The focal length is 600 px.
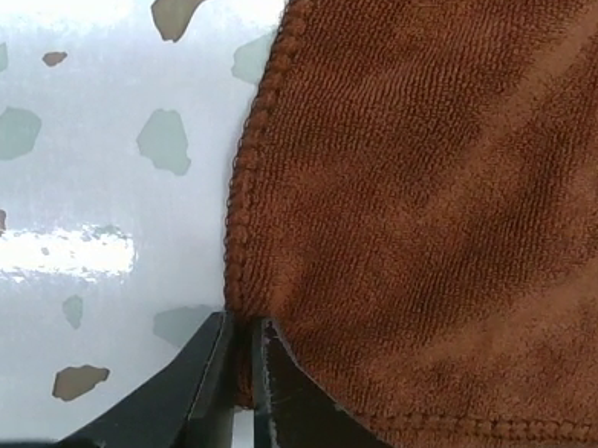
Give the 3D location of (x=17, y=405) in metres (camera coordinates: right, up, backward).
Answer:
(-0.073, -0.047, -0.150)

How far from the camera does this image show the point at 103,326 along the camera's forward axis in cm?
14.7

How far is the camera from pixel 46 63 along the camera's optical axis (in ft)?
0.430

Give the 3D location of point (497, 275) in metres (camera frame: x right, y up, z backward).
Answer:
(0.049, -0.013, -0.149)

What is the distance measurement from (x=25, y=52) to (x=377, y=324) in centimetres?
10.4

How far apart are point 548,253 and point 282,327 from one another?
6.8 centimetres

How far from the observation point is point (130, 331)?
0.149m

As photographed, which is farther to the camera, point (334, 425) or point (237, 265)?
point (237, 265)

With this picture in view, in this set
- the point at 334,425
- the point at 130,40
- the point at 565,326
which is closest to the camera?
the point at 334,425

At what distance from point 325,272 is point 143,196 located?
0.048m

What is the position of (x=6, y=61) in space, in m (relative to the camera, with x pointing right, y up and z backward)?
(-0.065, 0.036, -0.130)

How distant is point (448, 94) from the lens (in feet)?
0.454

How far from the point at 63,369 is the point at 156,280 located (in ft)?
0.111

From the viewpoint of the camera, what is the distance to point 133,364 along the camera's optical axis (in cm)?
15.1

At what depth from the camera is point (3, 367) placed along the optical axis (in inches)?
5.78

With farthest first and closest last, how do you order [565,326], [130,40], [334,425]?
[565,326] → [130,40] → [334,425]

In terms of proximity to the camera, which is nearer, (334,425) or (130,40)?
(334,425)

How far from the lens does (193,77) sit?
0.136 meters

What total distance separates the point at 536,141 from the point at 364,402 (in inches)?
3.36

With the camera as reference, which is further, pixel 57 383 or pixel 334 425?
pixel 57 383

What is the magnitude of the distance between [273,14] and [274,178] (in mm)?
37

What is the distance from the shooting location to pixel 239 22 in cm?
13.4

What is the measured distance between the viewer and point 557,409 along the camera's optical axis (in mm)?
161
